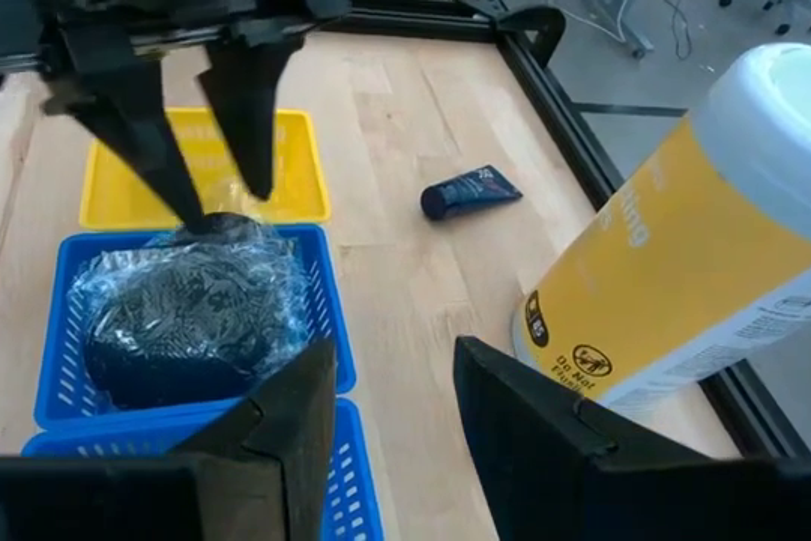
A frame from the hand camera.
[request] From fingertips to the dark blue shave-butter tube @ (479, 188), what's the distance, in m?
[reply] 0.344
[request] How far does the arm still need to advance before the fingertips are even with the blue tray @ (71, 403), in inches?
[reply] 4.2
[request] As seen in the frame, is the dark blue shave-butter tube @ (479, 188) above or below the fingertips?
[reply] above
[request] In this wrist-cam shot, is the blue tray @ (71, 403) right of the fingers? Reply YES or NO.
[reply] NO
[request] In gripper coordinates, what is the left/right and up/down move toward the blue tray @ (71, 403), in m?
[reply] left 0.148, down 0.090
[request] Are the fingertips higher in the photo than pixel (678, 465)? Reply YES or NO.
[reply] YES
